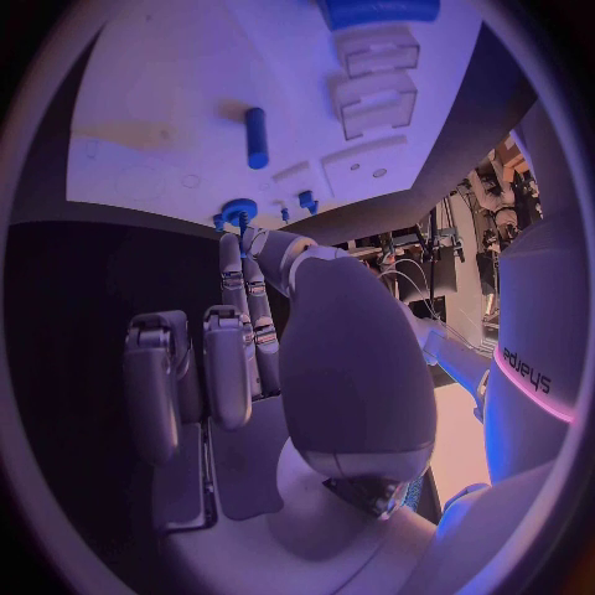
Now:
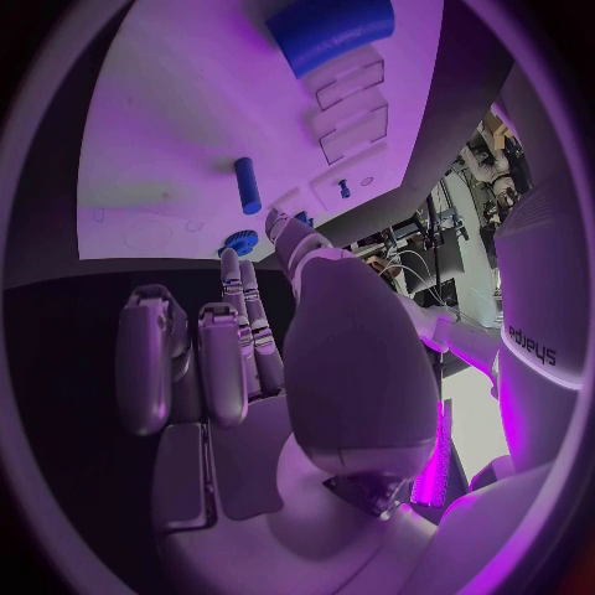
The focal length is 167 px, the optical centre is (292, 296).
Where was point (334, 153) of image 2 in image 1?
[353, 129]
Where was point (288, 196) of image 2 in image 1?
[296, 169]
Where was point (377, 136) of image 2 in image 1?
[400, 123]
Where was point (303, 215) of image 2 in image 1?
[308, 194]
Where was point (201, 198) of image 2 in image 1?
[203, 149]
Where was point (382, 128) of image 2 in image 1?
[406, 116]
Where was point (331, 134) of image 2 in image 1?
[355, 106]
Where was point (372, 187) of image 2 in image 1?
[383, 182]
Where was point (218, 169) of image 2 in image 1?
[227, 115]
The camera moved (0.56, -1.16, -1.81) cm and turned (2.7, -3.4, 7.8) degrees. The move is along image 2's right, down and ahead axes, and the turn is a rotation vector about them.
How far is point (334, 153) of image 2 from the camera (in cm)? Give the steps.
Same point in image 1: (353, 129)
Lens distortion: too large to triangulate
Depth by eye ≈ 13.5 cm
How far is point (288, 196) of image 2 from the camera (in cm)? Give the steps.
Same point in image 1: (296, 169)
Lens distortion: too large to triangulate
Depth by eye ≈ 21.4 cm
